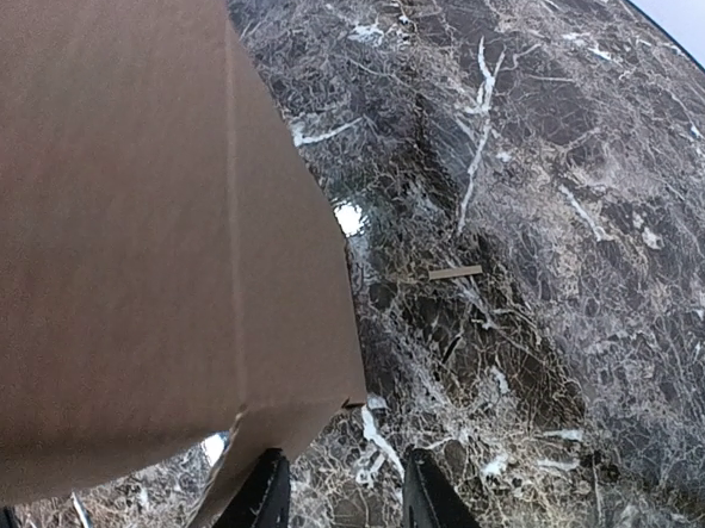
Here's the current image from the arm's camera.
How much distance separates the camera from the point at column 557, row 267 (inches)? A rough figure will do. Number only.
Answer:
8
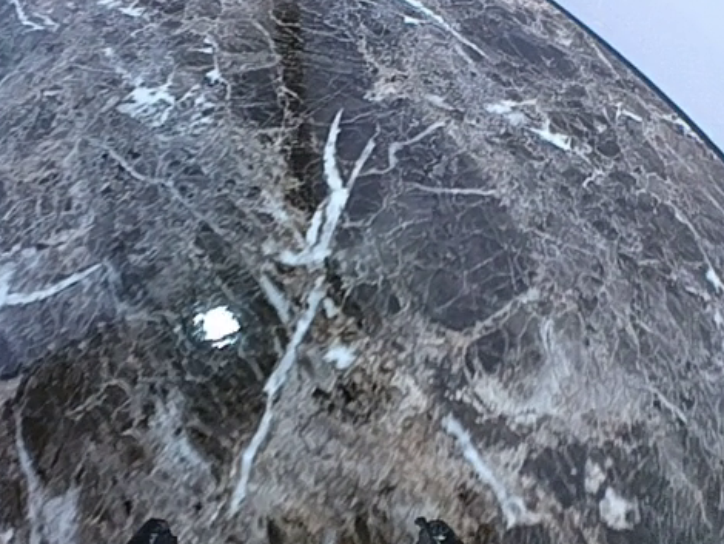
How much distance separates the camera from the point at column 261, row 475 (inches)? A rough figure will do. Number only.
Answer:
6
